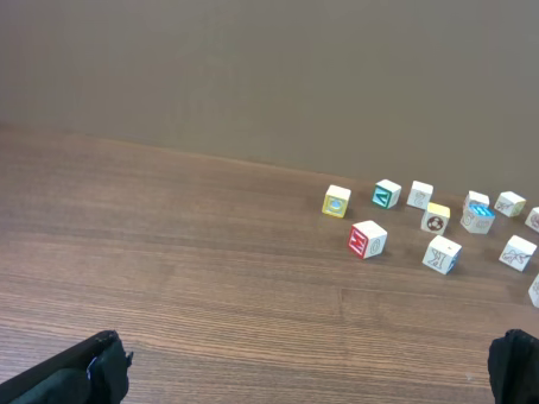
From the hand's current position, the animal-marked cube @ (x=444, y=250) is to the right.
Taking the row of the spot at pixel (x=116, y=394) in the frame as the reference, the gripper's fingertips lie above it.
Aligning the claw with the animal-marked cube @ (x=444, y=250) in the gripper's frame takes 0.148 m to the right and 0.156 m down.
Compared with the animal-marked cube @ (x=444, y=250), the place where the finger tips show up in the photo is lower.
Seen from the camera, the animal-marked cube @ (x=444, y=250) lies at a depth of 0.437 m.
